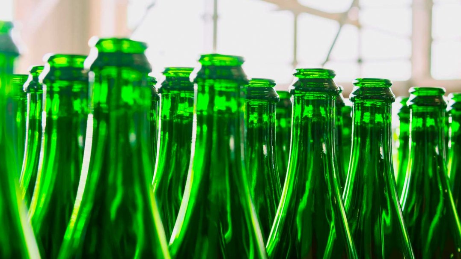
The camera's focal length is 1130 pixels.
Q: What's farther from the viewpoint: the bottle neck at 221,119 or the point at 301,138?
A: the point at 301,138
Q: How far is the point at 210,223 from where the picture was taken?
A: roughly 70.9 cm
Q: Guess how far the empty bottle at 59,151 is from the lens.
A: roughly 72.8 cm
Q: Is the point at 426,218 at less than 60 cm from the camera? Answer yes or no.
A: no
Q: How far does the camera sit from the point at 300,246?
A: roughly 79.4 cm
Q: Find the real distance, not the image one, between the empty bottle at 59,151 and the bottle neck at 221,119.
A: roughly 12.3 cm
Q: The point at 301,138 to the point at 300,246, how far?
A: roughly 7.6 cm
